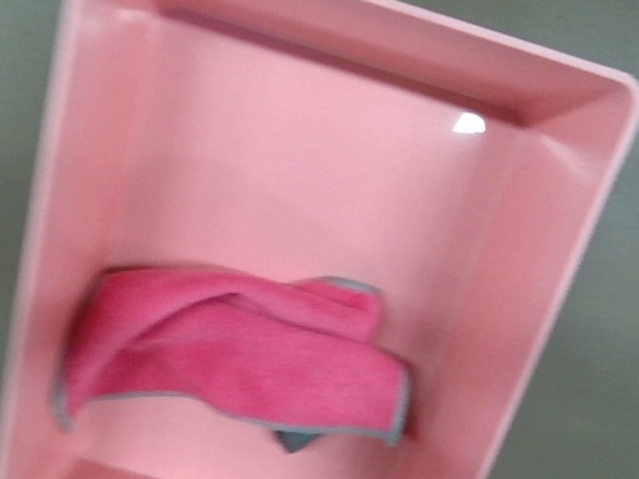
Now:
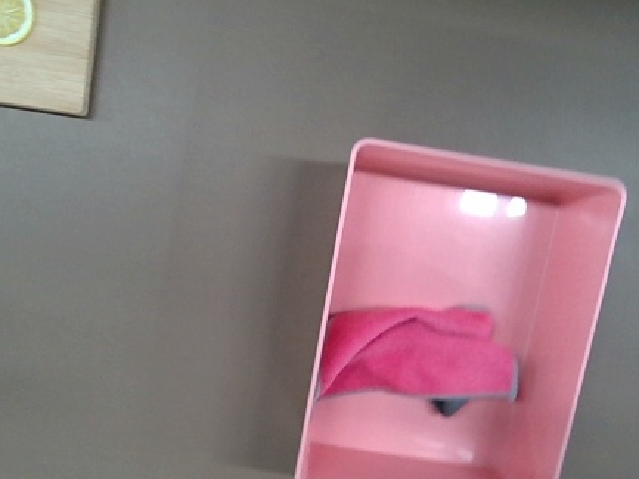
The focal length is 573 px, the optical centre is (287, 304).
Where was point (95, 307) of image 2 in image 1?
out of view
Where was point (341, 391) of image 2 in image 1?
[125, 390]
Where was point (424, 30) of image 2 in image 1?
out of view
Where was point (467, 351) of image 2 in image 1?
[327, 357]
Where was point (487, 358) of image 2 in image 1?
[360, 373]
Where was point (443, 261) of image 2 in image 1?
[311, 199]
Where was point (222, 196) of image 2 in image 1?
out of view
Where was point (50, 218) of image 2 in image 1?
out of view
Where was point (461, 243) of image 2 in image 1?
[344, 171]
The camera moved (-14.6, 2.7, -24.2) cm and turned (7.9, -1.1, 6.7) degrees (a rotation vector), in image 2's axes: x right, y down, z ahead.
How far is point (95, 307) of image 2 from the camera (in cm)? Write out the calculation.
In image 1: out of view, so can't triangulate
Depth ≈ 59.9 cm
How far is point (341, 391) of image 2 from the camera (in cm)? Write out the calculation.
In image 1: (125, 390)
Lens distortion: small
With the camera's turn undone = (125, 390) rotated by (-7.9, 1.1, -6.7) degrees = (148, 491)
Parallax in x = 148 - 341 = -193 px
Pixels from centre = 148 - 287 = -139 px
Depth = (focal length · move right - pixels from centre · move ahead) / parallax = (573 · (-14.6) - (-139) · (-24.2)) / (-193) = (-8365.8 - 3363.8) / (-193) = -11729.6 / (-193) = 60.8 cm
